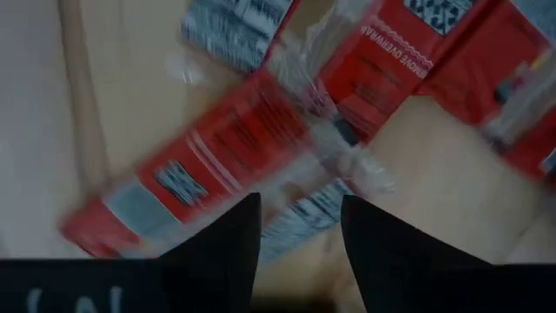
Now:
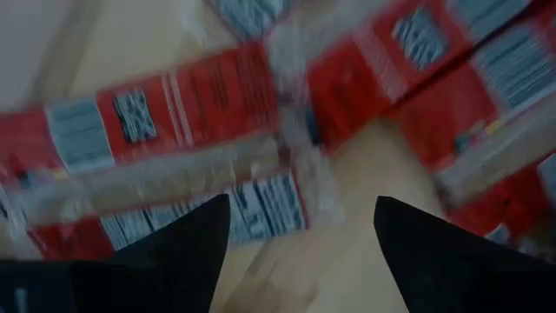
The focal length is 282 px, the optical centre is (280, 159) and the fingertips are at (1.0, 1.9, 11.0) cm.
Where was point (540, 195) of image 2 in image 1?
out of view
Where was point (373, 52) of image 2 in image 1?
[386, 37]
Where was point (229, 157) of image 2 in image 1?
[278, 186]
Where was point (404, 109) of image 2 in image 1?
[435, 81]
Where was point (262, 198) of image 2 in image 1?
[319, 204]
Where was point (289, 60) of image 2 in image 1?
[299, 75]
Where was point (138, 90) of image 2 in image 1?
[174, 163]
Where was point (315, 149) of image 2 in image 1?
[355, 147]
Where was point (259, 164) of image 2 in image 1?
[307, 182]
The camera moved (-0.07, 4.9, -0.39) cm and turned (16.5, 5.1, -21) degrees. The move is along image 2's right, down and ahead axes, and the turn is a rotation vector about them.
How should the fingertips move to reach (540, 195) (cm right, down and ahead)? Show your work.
Match in image 1: out of view, so can't triangulate
Depth by eye: about 14.1 cm
Right of the camera: about 13.2 cm
Down from the camera: about 1.8 cm
Offset = (right, down, depth) - fingertips = (13.2, 1.8, 14.1) - (1.0, 1.9, 11.0) = (12.2, -0.1, 3.1) cm
Between the fingers? no
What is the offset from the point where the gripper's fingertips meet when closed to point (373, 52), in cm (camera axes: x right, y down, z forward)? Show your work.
Match in image 1: (386, 37)
Lens distortion: small
Without the rotation = (386, 37) rotated by (-16.5, -5.1, 21) degrees = (373, 162)
Shift in y = 162 - 52 = 110 px
Pixels from centre = 162 - 159 = 3 px
Depth = (focal length * move down - pixels from centre * move ahead) / shift = (282 * 4.9 - 3 * (-0.39)) / 110 = (1381.8 - (-1.17)) / 110 = 1382.97 / 110 = 12.6 cm
Right of the camera = (x - centre x) * depth / focal length = (373 - 280) * 12.6 / 282 = 4.2 cm
Down from the camera = (y - centre y) * depth / focal length = (52 - 159) * 12.6 / 282 = -4.8 cm
Offset = (right, down, depth) - fingertips = (4.2, -4.8, 12.6) - (1.0, 1.9, 11.0) = (3.2, -6.7, 1.6) cm
Between the fingers? no
